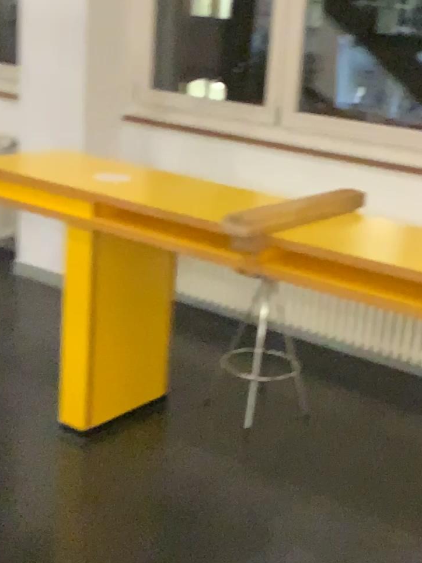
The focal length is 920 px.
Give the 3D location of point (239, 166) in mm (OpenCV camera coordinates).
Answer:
(136, -555, 4431)

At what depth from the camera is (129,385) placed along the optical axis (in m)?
3.35

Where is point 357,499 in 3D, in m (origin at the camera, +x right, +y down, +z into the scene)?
(0.47, 0.70, 2.93)

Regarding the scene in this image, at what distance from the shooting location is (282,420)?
137 inches

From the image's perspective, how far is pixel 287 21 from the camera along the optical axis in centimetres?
417

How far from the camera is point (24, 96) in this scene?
472 cm

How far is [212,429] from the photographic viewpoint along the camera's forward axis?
11.0ft

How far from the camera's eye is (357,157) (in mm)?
4045

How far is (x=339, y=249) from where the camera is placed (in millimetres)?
2559

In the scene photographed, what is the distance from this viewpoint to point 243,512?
282cm

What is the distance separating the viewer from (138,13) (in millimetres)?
4604

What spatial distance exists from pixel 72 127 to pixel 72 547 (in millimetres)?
2580

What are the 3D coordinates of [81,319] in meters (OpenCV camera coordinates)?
(-0.44, 0.13, 3.12)
